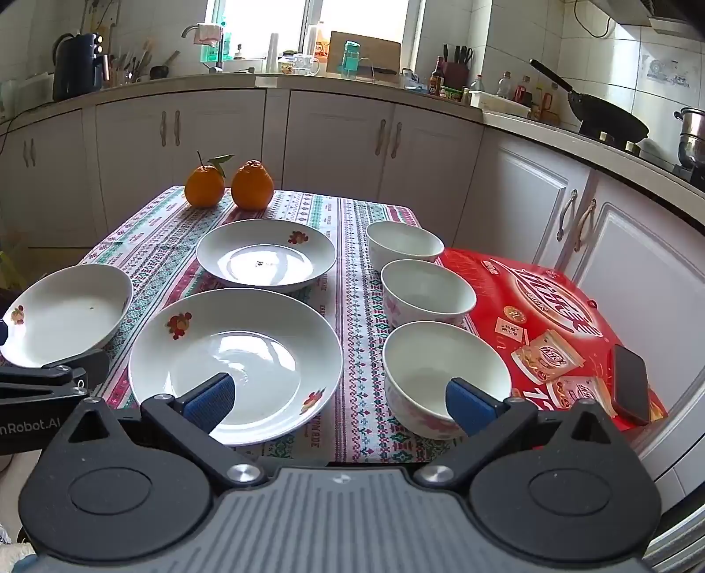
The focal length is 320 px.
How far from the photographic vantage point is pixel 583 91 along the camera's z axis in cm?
95.0

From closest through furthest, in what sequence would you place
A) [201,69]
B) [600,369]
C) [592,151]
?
1. [600,369]
2. [592,151]
3. [201,69]

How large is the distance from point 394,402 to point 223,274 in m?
0.262

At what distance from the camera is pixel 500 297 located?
0.474 meters

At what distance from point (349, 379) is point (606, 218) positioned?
711 millimetres

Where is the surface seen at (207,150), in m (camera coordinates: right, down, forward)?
(-0.511, -0.579, 1.083)

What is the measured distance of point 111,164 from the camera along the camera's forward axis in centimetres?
103.7

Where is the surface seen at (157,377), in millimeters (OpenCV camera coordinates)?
(-154, 63, 239)

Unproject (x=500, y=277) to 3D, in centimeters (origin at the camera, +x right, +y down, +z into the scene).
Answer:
(28.0, -4.4, 52.8)

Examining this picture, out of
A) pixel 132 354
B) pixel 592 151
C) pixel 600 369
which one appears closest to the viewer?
pixel 132 354

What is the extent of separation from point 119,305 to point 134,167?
1.124m

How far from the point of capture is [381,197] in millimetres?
1258

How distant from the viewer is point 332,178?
1201 mm

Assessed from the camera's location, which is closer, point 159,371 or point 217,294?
point 159,371

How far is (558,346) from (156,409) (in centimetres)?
48.9

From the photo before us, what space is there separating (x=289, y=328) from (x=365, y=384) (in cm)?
9.0

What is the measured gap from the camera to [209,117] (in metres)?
1.004

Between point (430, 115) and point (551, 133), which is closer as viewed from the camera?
point (551, 133)

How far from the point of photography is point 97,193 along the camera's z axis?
43.22 inches

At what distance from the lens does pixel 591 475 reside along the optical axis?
0.145 ft

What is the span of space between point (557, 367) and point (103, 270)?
593 millimetres

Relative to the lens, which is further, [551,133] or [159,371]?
[551,133]

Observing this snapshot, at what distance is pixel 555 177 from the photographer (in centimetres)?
71.0
